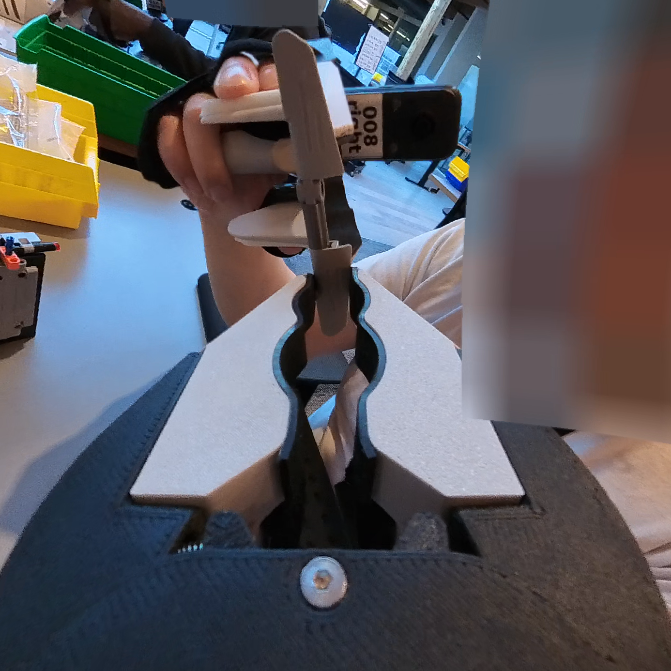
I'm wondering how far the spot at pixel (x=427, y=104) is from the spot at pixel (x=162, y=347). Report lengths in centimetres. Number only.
38.1
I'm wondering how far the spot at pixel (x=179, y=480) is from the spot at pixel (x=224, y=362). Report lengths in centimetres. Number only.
3.0
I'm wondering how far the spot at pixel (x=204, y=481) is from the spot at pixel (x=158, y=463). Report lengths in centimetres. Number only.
1.0
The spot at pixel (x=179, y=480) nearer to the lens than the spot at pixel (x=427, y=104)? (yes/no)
yes
